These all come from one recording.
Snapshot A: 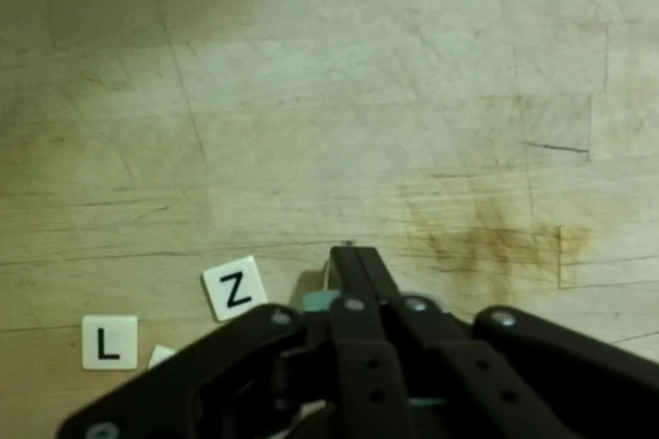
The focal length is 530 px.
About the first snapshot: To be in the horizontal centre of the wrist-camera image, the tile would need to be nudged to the right.
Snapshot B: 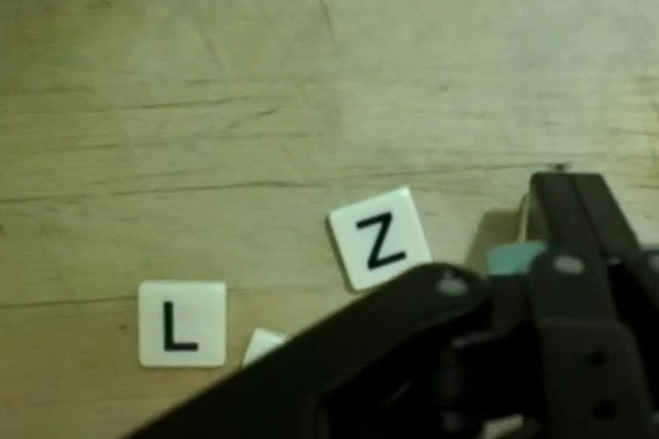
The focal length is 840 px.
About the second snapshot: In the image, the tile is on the left.
